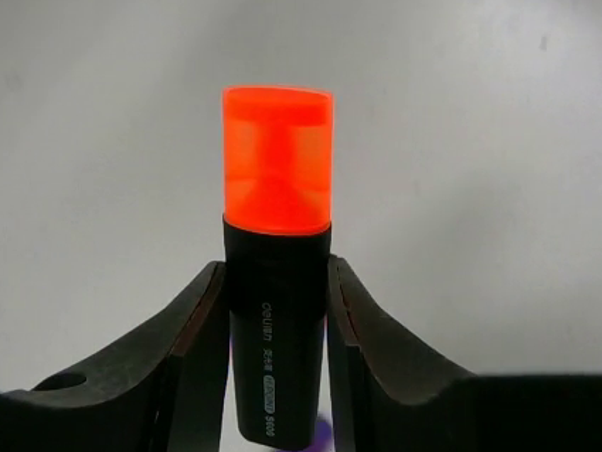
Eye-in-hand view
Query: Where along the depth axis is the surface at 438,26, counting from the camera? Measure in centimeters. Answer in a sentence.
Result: From the lens, the surface at 438,26 is about 25.9 centimetres away.
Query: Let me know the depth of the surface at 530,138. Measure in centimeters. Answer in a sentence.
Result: The surface at 530,138 has a depth from the camera of 24.9 centimetres.
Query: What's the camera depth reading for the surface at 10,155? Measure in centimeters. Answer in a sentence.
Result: Measured from the camera, the surface at 10,155 is 41.0 centimetres away.
